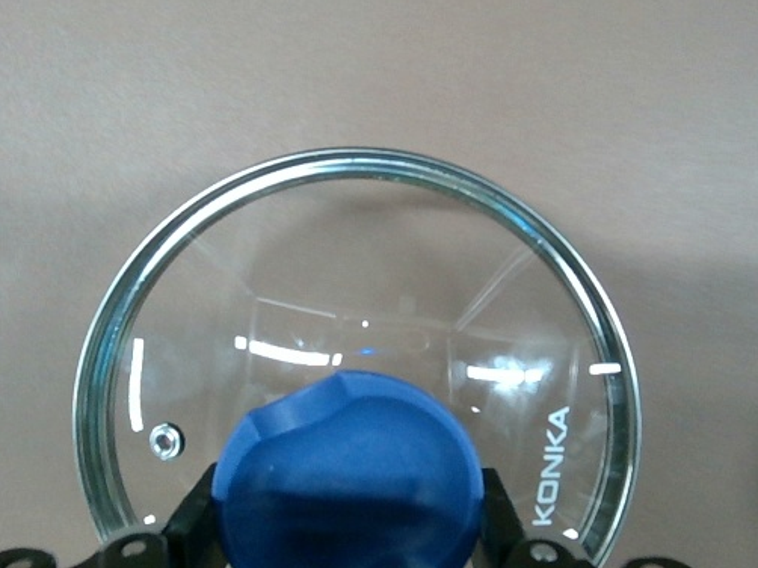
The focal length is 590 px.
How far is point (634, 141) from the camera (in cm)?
24.3
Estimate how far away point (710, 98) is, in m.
0.241
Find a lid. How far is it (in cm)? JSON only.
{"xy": [316, 265], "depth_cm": 24.7}
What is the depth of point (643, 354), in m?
0.254
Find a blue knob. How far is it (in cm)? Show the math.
Location: (346, 491)
Endpoints: (225, 553), (471, 444)
Apparent size = sqrt((471 - 225)**2 + (553 - 444)**2) = 269 px
Physical size ~ 5.8 cm
Depth = focal length * physical size / apparent size = 590 * 5.8 / 269 = 12.7 cm
